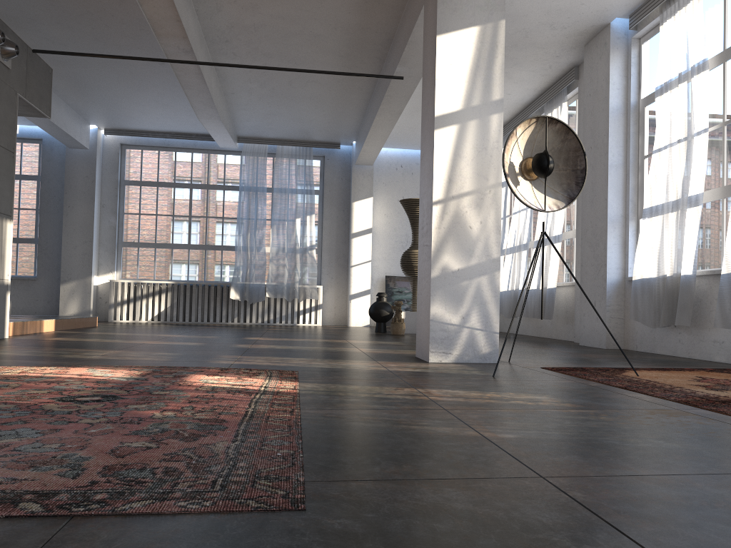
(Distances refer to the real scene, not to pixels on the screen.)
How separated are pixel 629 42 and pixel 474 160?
12.6ft

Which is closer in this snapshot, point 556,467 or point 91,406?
point 556,467

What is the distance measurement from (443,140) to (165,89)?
7.09 meters

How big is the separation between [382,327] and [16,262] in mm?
7889

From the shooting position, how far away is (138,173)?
43.7 feet

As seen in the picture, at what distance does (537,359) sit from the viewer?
573 cm

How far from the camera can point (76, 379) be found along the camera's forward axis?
10.9ft

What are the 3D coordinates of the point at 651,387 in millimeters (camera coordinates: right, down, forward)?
(1535, 588, 3745)

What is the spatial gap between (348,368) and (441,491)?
2.98m

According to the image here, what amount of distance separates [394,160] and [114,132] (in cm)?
590

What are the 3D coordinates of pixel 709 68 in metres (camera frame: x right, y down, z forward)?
(3.18, -2.20, 6.33)

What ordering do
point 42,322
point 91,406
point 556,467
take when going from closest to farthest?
point 556,467, point 91,406, point 42,322

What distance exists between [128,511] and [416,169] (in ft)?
43.9

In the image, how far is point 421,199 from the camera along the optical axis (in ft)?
18.5

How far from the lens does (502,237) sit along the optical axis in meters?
12.0

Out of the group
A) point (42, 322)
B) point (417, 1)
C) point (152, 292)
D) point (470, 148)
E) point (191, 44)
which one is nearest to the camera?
point (470, 148)

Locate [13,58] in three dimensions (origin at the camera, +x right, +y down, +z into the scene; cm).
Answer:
(-414, -251, 691)

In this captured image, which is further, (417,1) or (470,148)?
(417,1)

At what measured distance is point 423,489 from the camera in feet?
5.08

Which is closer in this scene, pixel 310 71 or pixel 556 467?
pixel 556 467

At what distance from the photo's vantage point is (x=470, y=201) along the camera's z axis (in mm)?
5222

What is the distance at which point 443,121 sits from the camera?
5202 mm

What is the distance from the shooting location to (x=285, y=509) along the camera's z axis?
136cm
